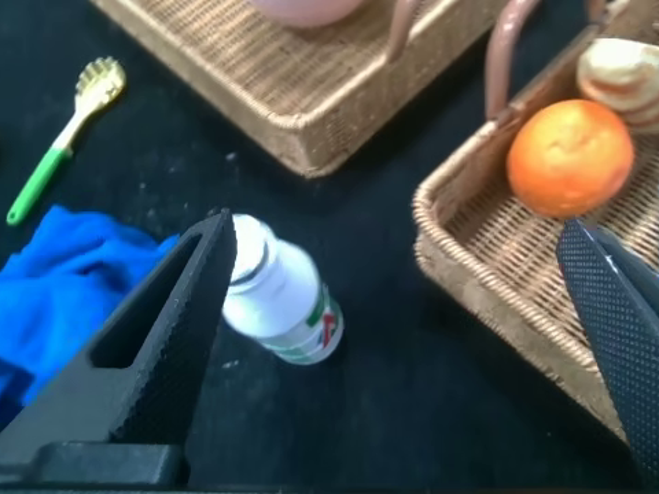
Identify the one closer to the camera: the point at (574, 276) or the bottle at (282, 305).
the point at (574, 276)
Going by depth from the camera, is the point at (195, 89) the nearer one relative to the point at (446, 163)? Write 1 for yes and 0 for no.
0
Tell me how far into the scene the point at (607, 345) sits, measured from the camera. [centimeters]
about 9.4 centimeters
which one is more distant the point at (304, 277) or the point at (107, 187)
the point at (107, 187)
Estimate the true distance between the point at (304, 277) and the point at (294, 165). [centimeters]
about 16.9 centimeters
